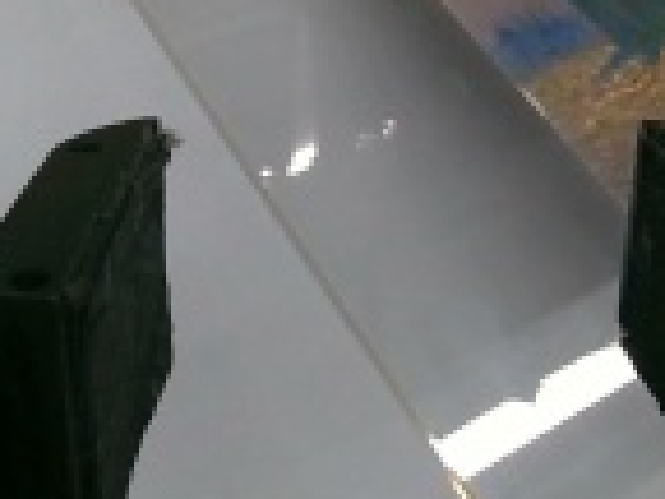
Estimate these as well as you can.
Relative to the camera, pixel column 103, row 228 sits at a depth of 0.085 m.
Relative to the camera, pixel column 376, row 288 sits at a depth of 0.253 m.
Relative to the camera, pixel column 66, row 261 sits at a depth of 0.080 m.
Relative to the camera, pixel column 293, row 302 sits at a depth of 0.246 m.
